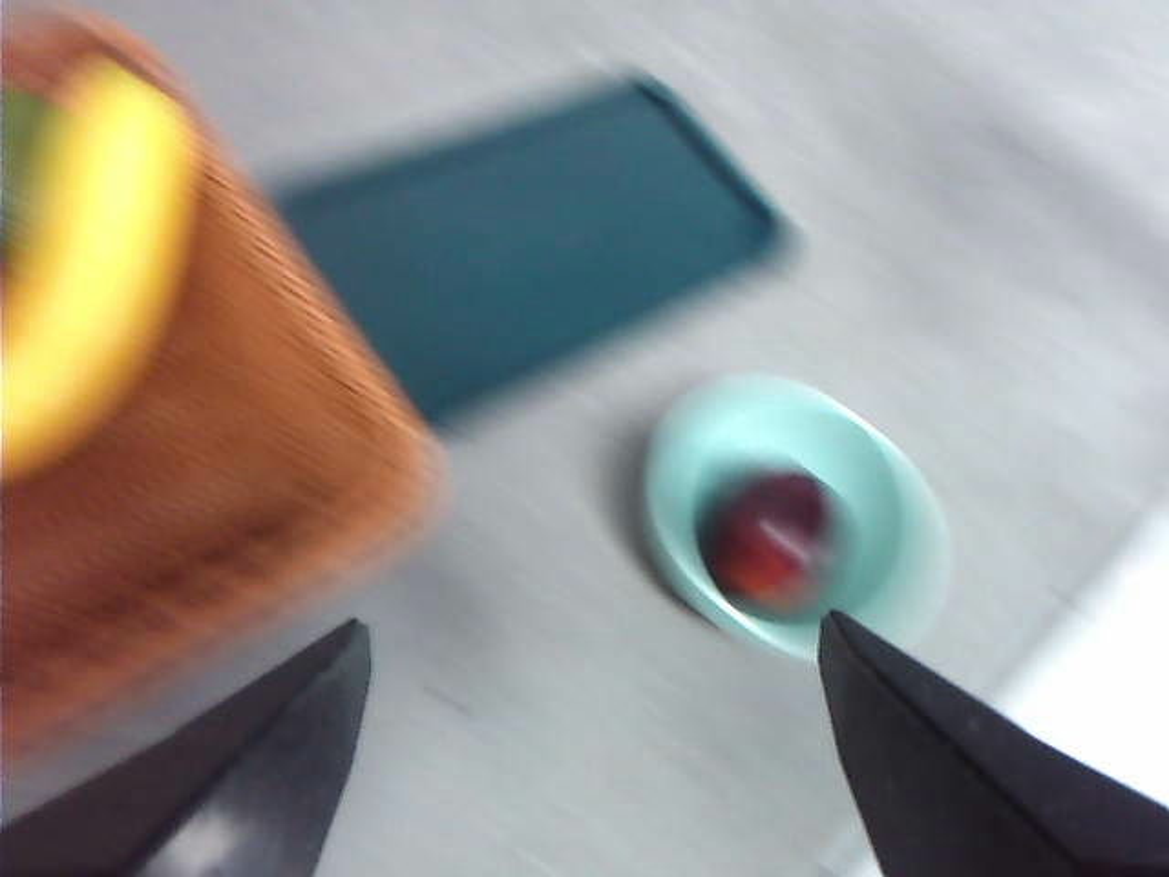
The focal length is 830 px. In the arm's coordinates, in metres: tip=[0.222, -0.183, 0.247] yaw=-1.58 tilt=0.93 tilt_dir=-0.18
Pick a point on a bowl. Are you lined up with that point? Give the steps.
Bowl: at (905, 530)
Going straight down, the gripper lands at: (469, 834)
Gap right in the picture ~ 0.178 m
Gap up in the picture ~ 0.120 m
Picture right, in the arm's axes = (cos(yaw), sin(yaw)) = (cos(-1.58), sin(-1.58)) = (-0.009, -1.000)
Picture up, in the arm's axes = (-sin(yaw), cos(yaw)) = (1.000, -0.009)
Move = gap right * picture right + gap up * picture up = 0.178 * (-0.009, -1.000) + 0.120 * (1.000, -0.009) = (0.118, -0.179) m
New position = tip + move = (0.222, -0.183) + (0.118, -0.179) = (0.340, -0.362) m
Distance to move = sqrt(0.118**2 + (-0.179)**2) = 0.214 m
Lined up (within 0.02 m)? 0.214 >= 0.02, so no
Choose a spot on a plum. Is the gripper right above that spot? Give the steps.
Plum: at (771, 538)
Going straight down, the gripper lands at: (469, 834)
Gap right in the picture ~ 0.111 m
Gap up in the picture ~ 0.106 m
Picture right, in the arm's axes = (cos(yaw), sin(yaw)) = (cos(-1.58), sin(-1.58)) = (-0.009, -1.000)
Picture up, in the arm's axes = (-sin(yaw), cos(yaw)) = (1.000, -0.009)
Move = gap right * picture right + gap up * picture up = 0.111 * (-0.009, -1.000) + 0.106 * (1.000, -0.009) = (0.105, -0.112) m
New position = tip + move = (0.222, -0.183) + (0.105, -0.112) = (0.327, -0.295) m
Distance to move = sqrt(0.105**2 + (-0.112)**2) = 0.154 m
Lined up (within 0.02 m)? 0.154 >= 0.02, so no
